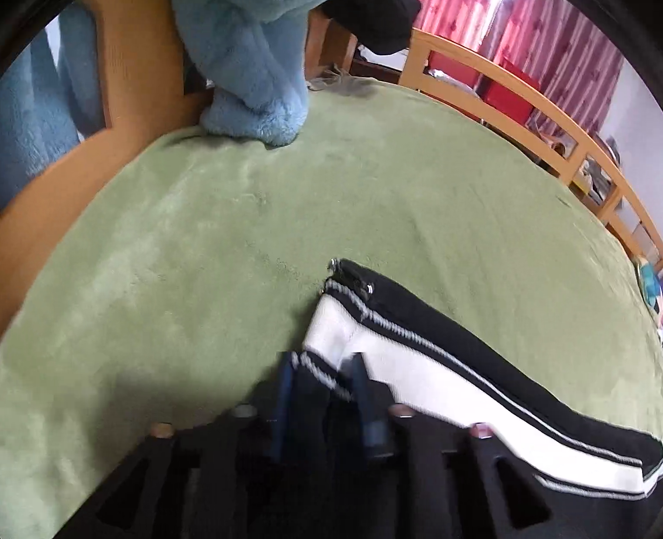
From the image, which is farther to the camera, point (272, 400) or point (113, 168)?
point (113, 168)

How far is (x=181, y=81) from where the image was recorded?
22.6 cm

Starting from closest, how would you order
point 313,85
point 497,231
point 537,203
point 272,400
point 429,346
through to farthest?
point 272,400
point 429,346
point 497,231
point 537,203
point 313,85

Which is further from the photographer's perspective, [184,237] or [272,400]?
[184,237]

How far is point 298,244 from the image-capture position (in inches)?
7.90

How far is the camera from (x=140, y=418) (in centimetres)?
9.4

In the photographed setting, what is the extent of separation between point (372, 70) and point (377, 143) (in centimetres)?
125.0

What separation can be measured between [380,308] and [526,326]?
0.175 meters

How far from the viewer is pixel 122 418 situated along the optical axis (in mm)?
89

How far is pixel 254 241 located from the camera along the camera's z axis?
191mm

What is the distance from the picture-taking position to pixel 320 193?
0.830 feet

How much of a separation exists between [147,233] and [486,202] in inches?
16.29

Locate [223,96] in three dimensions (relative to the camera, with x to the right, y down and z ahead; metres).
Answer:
(-0.123, -0.209, 0.251)

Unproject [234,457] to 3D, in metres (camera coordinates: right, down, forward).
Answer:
(-0.025, 0.049, 0.055)

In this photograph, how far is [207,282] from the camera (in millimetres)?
158

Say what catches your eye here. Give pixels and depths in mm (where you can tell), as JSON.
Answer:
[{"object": "pants", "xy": [478, 351], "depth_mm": 148}, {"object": "light blue fleece", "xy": [256, 64]}]

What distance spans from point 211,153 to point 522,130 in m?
0.942

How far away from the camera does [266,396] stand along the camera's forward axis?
87 mm
